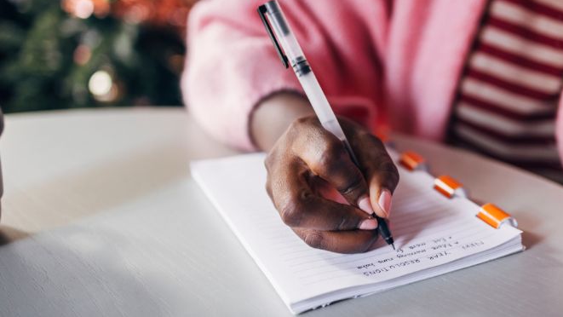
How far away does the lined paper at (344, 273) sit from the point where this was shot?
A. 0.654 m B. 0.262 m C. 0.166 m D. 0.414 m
D

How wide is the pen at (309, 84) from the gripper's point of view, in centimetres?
0.9 cm

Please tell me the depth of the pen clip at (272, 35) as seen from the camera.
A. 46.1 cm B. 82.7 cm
A

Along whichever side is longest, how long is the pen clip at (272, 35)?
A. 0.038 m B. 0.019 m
A

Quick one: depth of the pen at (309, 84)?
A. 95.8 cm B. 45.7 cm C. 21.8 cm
B

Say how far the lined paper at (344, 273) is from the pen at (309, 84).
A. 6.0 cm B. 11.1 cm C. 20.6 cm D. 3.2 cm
B

